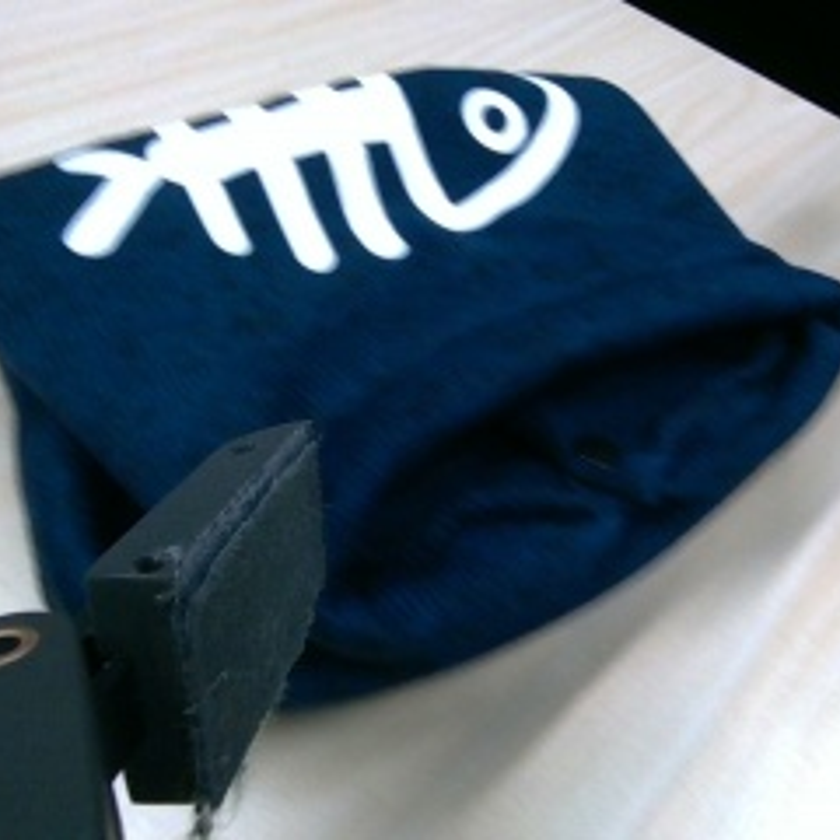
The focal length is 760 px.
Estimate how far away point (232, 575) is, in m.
0.072
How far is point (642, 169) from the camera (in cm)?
24.0
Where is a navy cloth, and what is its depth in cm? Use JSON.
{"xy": [421, 257], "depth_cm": 20.2}
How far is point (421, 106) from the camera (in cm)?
21.7
